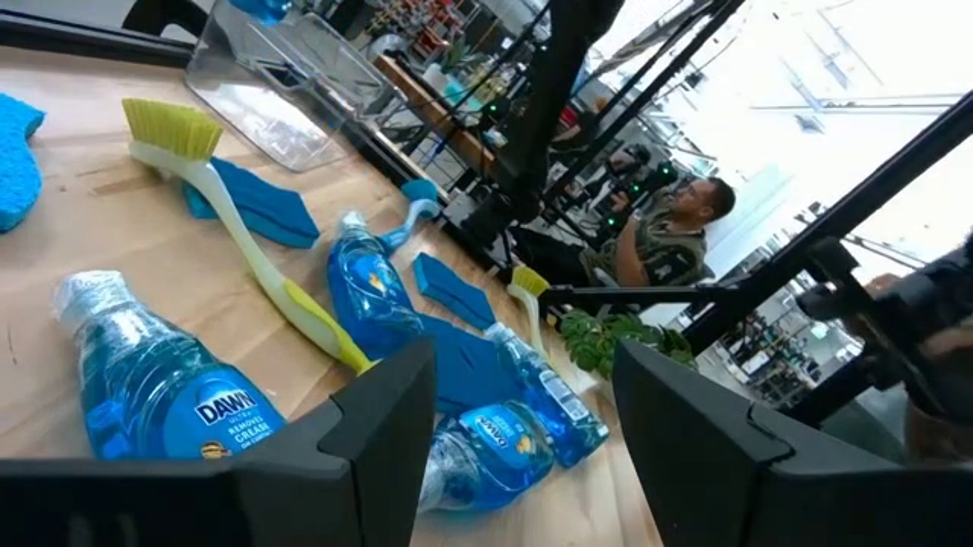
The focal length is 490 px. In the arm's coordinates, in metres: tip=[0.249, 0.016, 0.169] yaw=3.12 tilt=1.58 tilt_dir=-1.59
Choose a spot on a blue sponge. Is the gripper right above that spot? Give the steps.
Blue sponge: at (275, 215)
Spot straight below the gripper: below the image
Gap right in the image ≈ -0.121 m
Gap up in the image ≈ 0.317 m
Image right, in the arm's axes = (cos(yaw), sin(yaw)) = (cos(3.12), sin(3.12)) = (-1.000, 0.022)
Image up, in the arm's axes = (-sin(yaw), cos(yaw)) = (-0.022, -1.000)
Move = gap right × image right + gap up × image up = -0.121 × (-1.000, 0.022) + 0.317 × (-0.022, -1.000) = (0.114, -0.320) m
Goal = tip + move = (0.249, 0.016) + (0.114, -0.320) = (0.363, -0.304) m
Length of the move = √(0.114² + (-0.320)²) = 0.340 m
Lined up (within 0.02 m)? 0.340 ≥ 0.02, so no
